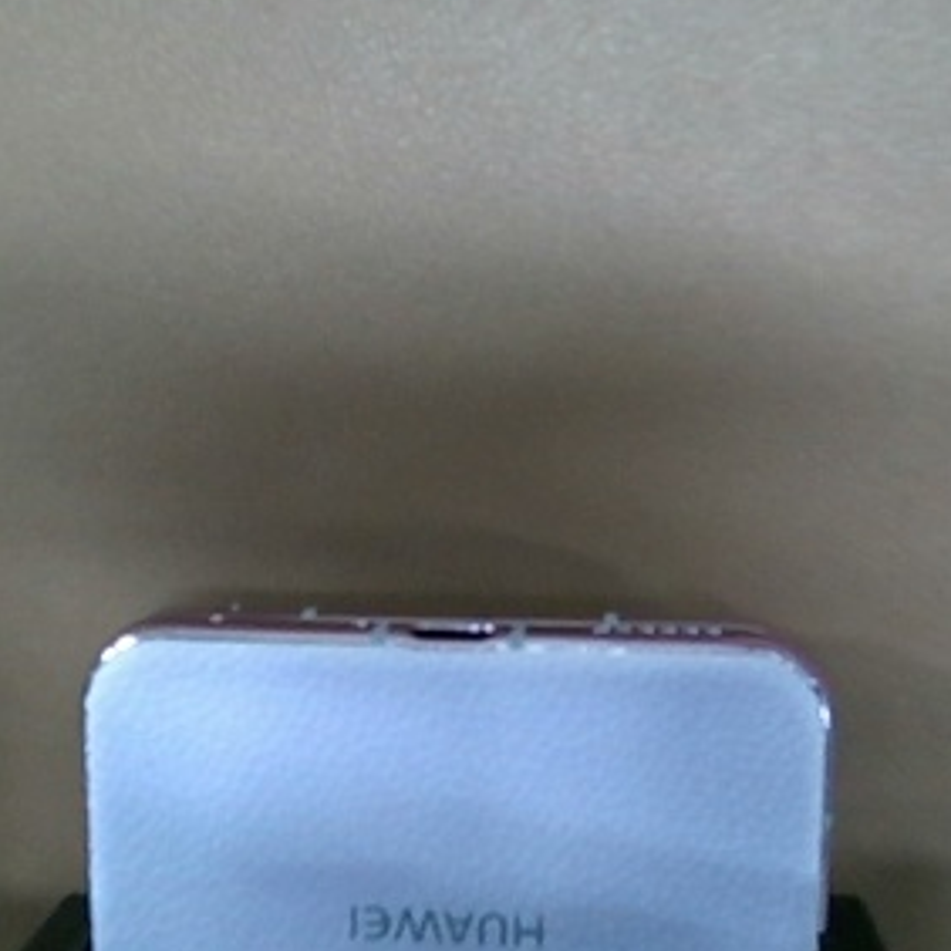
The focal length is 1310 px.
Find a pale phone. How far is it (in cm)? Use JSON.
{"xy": [460, 888], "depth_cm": 14.5}
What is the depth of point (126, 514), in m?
0.154
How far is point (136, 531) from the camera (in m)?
0.154
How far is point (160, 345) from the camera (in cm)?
15.0
